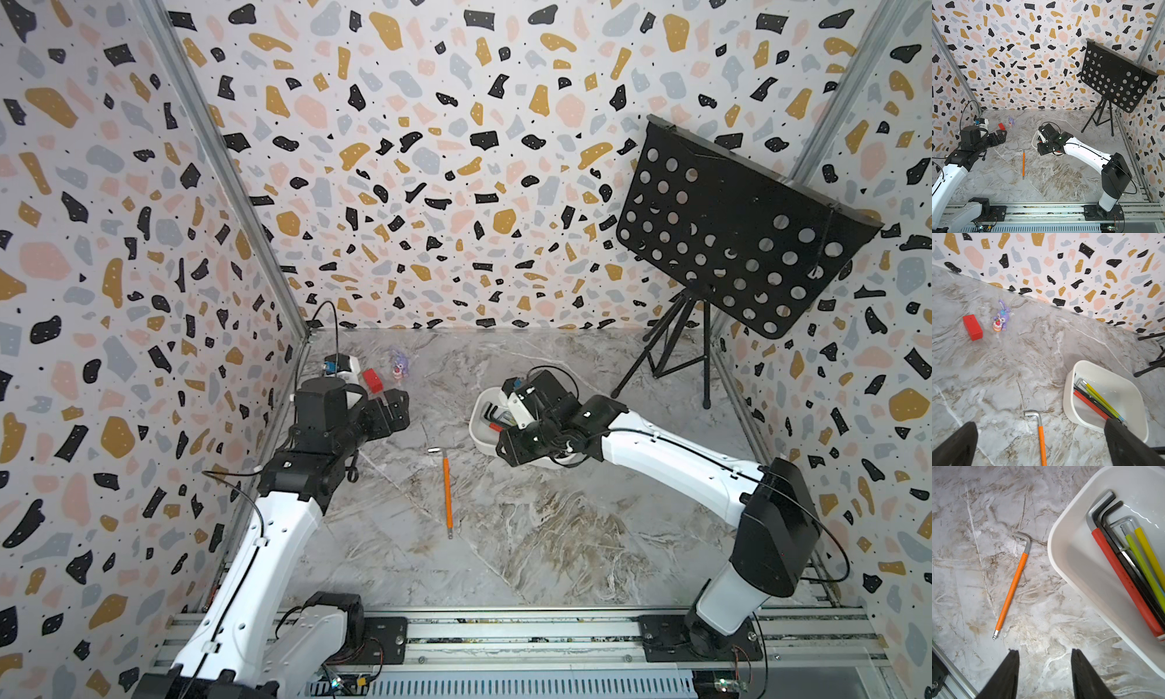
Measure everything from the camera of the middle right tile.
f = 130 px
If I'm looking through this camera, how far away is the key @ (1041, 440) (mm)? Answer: about 302 mm
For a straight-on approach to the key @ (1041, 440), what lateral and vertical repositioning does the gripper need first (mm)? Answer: 1 mm to the right / 215 mm down
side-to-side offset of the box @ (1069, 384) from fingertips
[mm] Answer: 72 mm to the right
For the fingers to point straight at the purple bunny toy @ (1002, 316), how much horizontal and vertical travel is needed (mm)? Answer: 106 mm to the left / 4 mm up
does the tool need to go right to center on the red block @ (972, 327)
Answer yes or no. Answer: no
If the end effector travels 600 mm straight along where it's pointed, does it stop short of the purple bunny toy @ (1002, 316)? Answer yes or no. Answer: no
